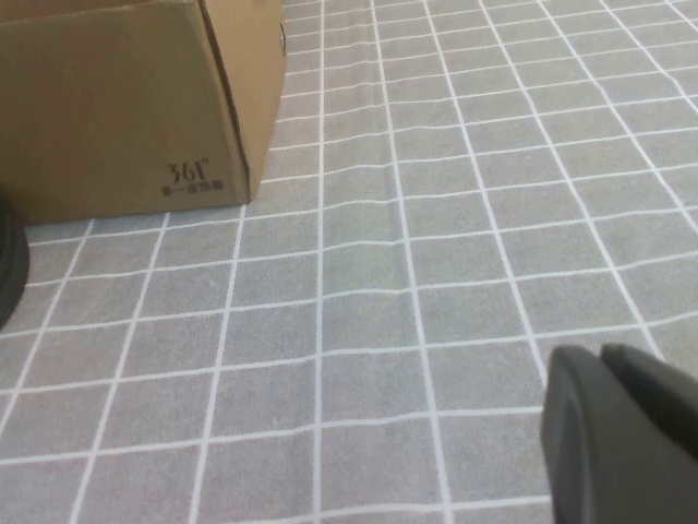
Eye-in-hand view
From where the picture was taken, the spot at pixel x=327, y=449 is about 26 centimeters away.
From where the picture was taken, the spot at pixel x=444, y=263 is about 34 centimeters away.
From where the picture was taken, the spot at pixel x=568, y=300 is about 31 centimeters away.
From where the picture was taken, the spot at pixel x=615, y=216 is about 35 centimeters away.
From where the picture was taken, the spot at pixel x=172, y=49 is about 33 centimeters away.
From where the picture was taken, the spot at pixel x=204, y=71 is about 34 centimeters away.
